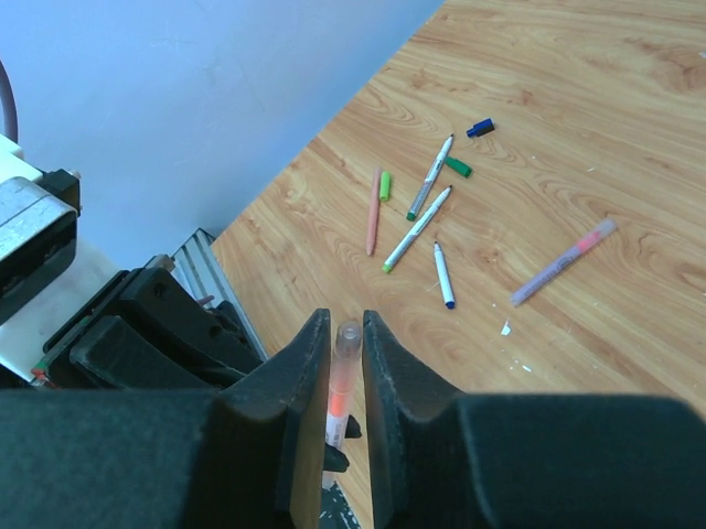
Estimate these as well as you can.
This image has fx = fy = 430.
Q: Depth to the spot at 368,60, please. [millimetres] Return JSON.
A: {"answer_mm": 777}
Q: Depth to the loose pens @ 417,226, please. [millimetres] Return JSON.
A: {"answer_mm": 515}
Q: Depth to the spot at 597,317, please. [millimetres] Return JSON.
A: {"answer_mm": 372}
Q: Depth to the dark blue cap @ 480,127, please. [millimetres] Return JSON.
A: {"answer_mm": 534}
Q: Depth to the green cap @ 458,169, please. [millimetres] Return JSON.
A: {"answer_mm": 526}
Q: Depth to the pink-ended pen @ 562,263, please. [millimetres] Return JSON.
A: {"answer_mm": 402}
